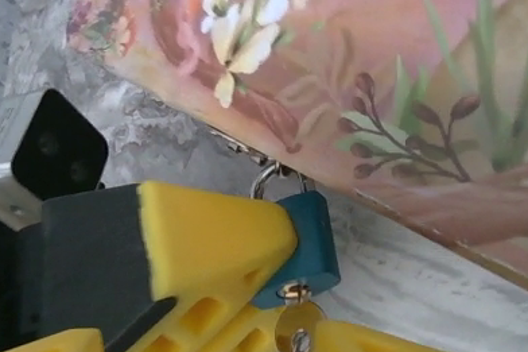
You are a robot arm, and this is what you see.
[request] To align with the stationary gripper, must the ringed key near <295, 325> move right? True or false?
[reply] False
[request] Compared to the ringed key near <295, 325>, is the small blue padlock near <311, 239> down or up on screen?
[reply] up
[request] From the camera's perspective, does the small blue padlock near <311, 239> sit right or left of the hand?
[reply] right
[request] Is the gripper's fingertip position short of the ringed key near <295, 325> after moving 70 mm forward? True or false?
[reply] False
